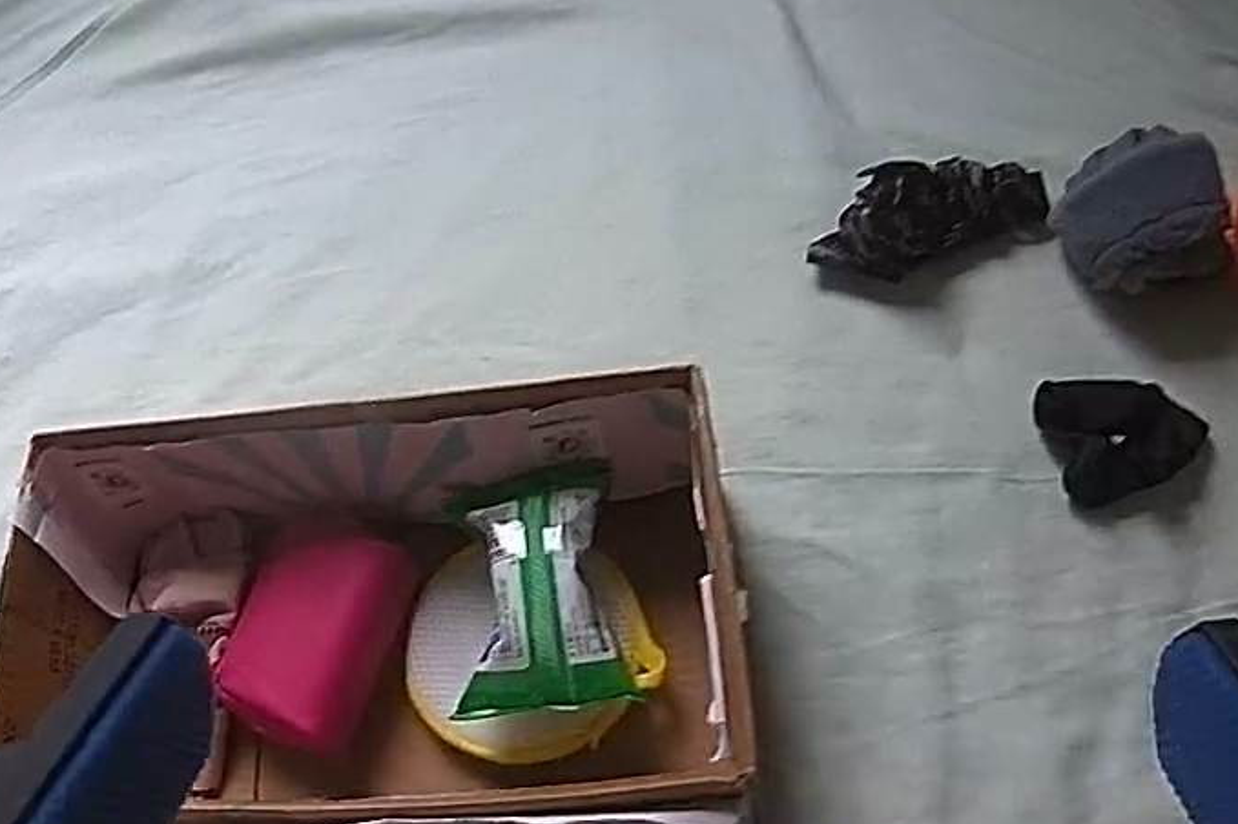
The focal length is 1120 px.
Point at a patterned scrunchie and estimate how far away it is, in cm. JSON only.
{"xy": [923, 208], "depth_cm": 53.0}
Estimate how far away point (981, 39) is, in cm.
62.7
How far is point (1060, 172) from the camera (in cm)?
56.7
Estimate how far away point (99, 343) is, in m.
0.596
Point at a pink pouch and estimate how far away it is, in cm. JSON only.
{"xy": [312, 637], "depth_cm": 44.0}
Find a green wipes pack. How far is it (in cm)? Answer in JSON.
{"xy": [540, 582], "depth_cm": 42.1}
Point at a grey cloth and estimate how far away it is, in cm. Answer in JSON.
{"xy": [1142, 208], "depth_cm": 47.5}
